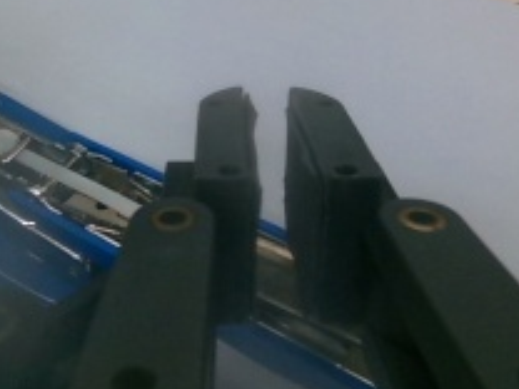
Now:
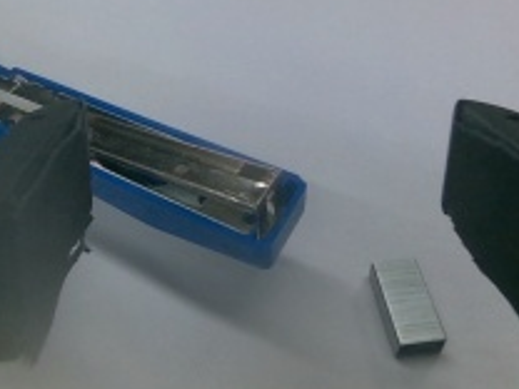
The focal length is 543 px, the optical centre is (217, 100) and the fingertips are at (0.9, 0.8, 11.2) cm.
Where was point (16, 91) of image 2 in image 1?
[75, 165]
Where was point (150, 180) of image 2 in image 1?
[277, 318]
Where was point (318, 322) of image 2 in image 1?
out of view
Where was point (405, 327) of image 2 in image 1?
out of view
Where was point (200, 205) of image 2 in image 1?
[343, 357]
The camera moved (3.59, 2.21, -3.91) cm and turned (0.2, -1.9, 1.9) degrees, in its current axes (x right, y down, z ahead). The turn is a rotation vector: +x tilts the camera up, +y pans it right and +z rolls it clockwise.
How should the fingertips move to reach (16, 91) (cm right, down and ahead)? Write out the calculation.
In image 1: (75, 165)
Lens distortion: small
With the camera's turn undone = (75, 165) rotated by (-0.2, 1.9, -1.9) degrees = (96, 171)
Disparity in x = 96 − 16 = 80 px
Pixels from centre = 96 − 217 = -121 px
Depth = (focal length × move right − pixels from centre × move ahead) / disparity = (543 × 3.59 − (-121) × (-3.91)) / 80 = (1949.37 − 473.11) / 80 = 1476.26 / 80 = 18.5 cm
Right of the camera = (x − centre x) × depth / focal length = (16 − 217) × 18.5 / 543 = -6.8 cm
Down from the camera = (y − centre y) × depth / focal length = (91 − 100) × 18.5 / 543 = -0.3 cm
From the fingertips = (right, down, depth) − fingertips = (-6.8, -0.3, 18.5) − (0.9, 0.8, 11.2) = (-7.7, -1.1, 7.3) cm
Is that point where the fingertips would close? no
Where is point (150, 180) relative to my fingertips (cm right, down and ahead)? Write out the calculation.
In image 1: (277, 318)
Lens distortion: small
With the camera's turn undone = (277, 318) rotated by (-0.2, 1.9, -1.9) degrees = (303, 319)
Disparity in x = 303 − 150 = 153 px
Pixels from centre = 303 − 217 = 86 px
Depth = (focal length × move right − pixels from centre × move ahead) / disparity = (543 × 3.59 − 86 × (-3.91)) / 153 = (1949.37 − (-336.26)) / 153 = 2285.63 / 153 = 14.9 cm
Right of the camera = (x − centre x) × depth / focal length = (150 − 217) × 14.9 / 543 = -1.8 cm
Down from the camera = (y − centre y) × depth / focal length = (180 − 100) × 14.9 / 543 = 2.2 cm
From the fingertips = (right, down, depth) − fingertips = (-1.8, 2.2, 14.9) − (0.9, 0.8, 11.2) = (-2.7, 1.4, 3.7) cm
Is that point where the fingertips would close? no
